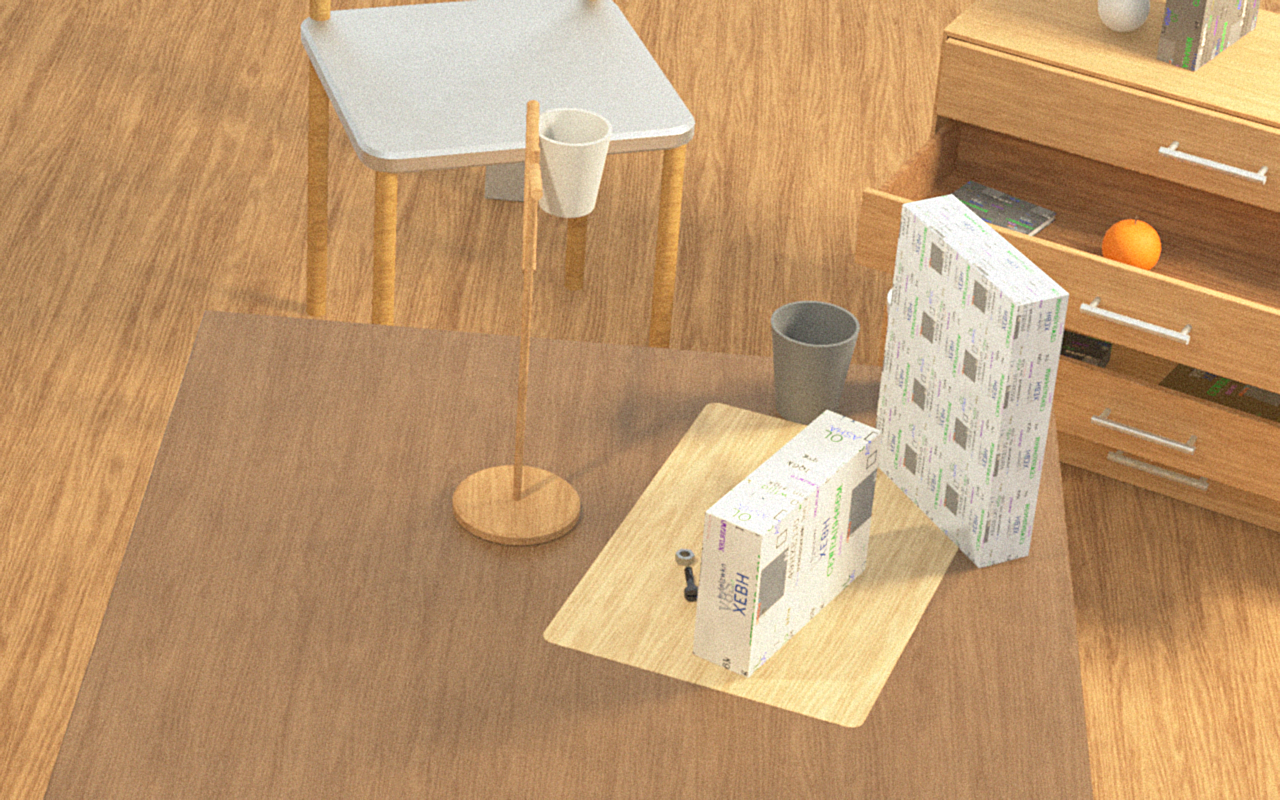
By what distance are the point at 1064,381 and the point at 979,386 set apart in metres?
1.206

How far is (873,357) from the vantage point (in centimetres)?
458.5

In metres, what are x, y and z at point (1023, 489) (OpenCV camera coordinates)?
(0.359, 0.084, 3.042)

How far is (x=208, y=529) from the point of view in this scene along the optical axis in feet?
9.983

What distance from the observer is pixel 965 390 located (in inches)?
119.18

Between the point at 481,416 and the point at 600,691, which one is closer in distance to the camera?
the point at 600,691

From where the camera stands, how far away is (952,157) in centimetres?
430.2

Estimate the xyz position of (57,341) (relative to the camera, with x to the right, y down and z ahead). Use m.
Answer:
(-0.803, -0.081, 4.481)

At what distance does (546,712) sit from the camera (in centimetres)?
284.1

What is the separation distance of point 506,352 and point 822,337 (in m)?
0.328

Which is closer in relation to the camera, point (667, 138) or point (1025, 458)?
point (1025, 458)

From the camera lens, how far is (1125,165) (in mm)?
4121

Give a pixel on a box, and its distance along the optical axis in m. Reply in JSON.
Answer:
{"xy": [968, 378], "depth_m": 3.018}

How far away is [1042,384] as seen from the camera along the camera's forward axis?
298.2 centimetres

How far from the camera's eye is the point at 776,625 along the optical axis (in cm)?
291.5

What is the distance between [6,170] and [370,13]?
803 mm

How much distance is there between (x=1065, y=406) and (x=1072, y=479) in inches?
7.08

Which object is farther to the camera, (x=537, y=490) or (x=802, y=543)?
(x=537, y=490)
